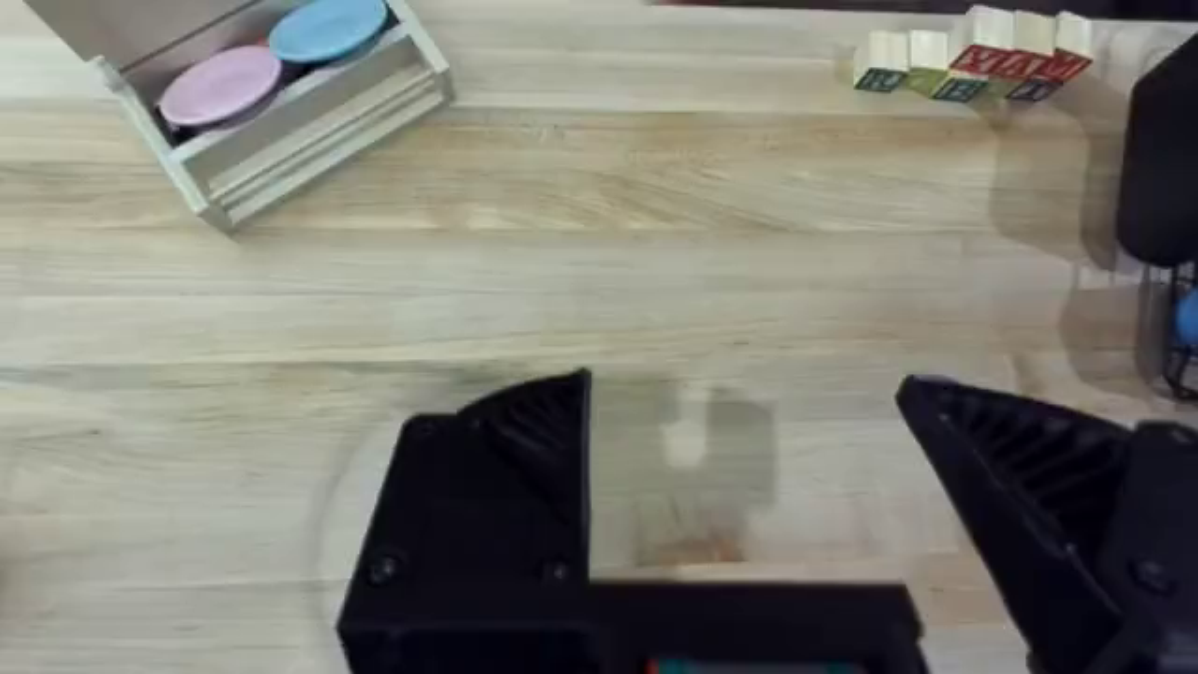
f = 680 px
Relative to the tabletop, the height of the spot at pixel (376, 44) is 38 millimetres.
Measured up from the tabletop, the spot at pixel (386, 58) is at 32 millimetres.
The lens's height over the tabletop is 458 millimetres.
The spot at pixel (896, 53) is 30 millimetres above the tabletop.
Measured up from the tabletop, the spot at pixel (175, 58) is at 33 millimetres.
